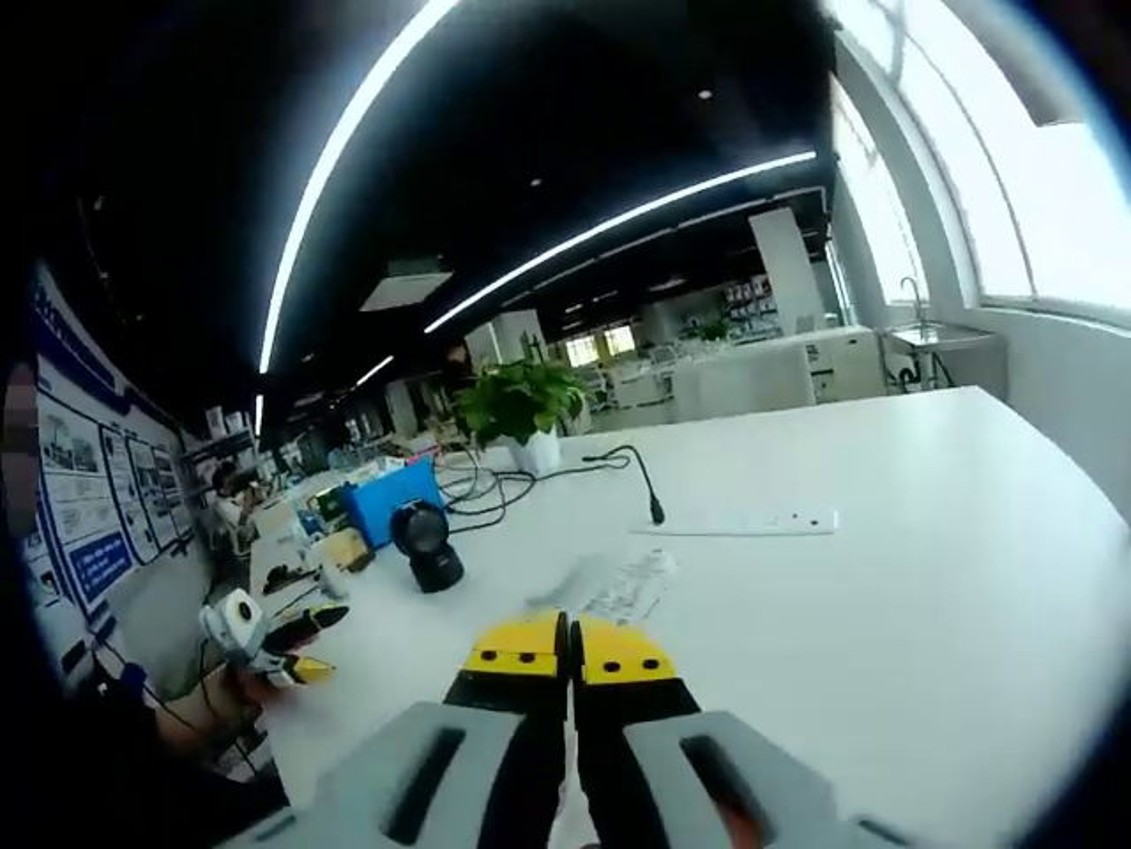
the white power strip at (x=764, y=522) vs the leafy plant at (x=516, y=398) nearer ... The white power strip
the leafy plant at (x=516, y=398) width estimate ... 21 cm
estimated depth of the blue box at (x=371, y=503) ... 73 cm
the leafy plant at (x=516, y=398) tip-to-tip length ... 33 cm
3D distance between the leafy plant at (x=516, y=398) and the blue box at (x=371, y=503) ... 44 cm
